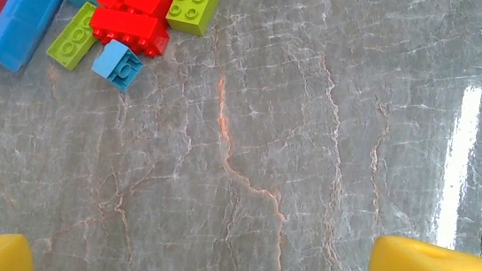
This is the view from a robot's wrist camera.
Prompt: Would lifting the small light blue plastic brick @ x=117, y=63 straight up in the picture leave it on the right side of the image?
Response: No

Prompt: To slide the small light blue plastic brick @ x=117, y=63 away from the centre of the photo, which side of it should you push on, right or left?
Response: Right

